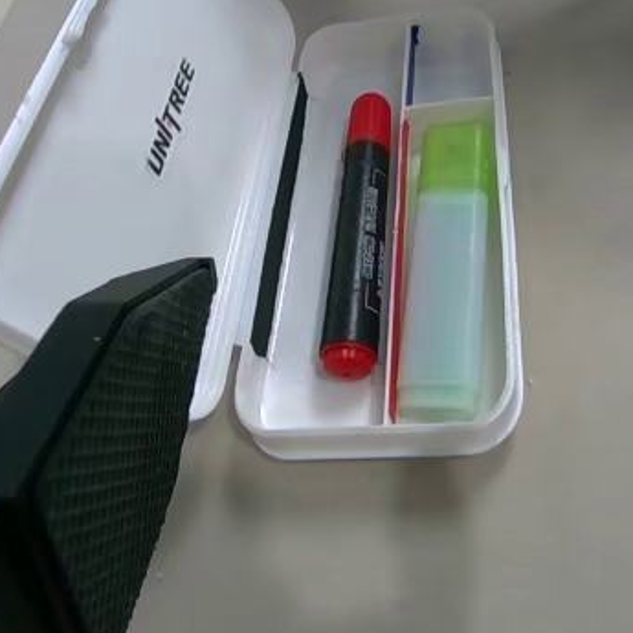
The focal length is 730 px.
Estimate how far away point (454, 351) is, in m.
0.198
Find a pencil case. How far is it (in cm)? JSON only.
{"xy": [197, 144], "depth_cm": 20.9}
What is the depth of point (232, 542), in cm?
20.3
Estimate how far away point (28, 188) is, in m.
0.151
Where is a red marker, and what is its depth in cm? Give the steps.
Pixel: (355, 235)
Endpoints: (335, 235), (386, 239)
Apparent size = √((386 - 335)² + (239 - 235)²) = 51 px
Real size ≈ 1.6 cm
Depth = focal length · real size / apparent size = 730 · 1.6 / 51 = 22.9 cm
